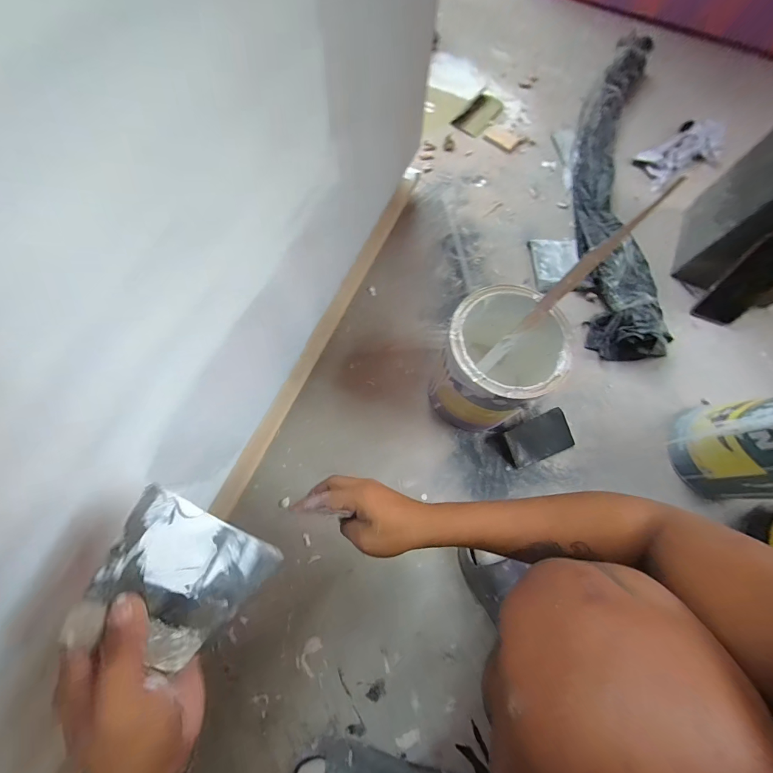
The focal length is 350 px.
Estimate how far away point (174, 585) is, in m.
0.242
